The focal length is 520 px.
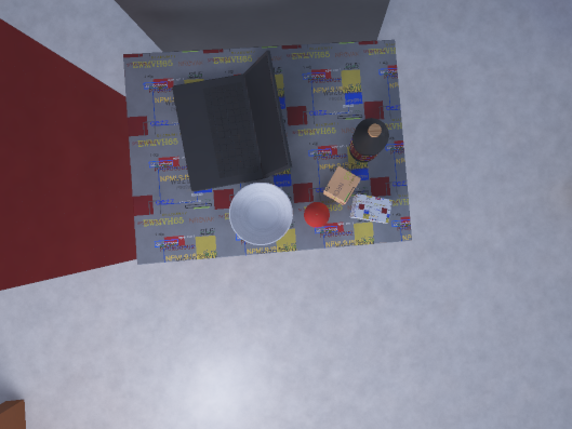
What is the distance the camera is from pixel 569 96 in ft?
7.30

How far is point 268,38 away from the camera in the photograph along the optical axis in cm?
190.0

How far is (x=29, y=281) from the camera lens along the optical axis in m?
1.35

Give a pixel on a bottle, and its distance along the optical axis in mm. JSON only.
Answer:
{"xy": [369, 139], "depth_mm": 1236}

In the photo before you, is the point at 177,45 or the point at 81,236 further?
the point at 177,45

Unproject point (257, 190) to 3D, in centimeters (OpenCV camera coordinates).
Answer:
(-7.8, -6.9, 150.7)

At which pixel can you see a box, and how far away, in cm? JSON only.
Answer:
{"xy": [371, 208], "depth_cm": 134.6}

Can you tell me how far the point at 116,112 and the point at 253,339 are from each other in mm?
1078

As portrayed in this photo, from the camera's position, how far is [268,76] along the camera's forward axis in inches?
53.73

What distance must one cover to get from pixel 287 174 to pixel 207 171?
22.6 cm

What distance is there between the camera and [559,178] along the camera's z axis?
2225 mm

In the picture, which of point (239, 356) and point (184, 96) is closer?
point (184, 96)

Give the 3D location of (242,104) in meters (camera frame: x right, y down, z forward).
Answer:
(-0.123, -0.319, 1.520)

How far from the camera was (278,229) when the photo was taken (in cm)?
150.6

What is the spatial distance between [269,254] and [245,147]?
0.87m

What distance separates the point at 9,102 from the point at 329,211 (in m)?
0.82

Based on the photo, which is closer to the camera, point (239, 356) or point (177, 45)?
point (177, 45)

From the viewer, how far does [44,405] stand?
2362 millimetres

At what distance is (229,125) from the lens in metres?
1.52

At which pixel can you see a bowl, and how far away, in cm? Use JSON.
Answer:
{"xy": [261, 213], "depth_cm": 152.4}
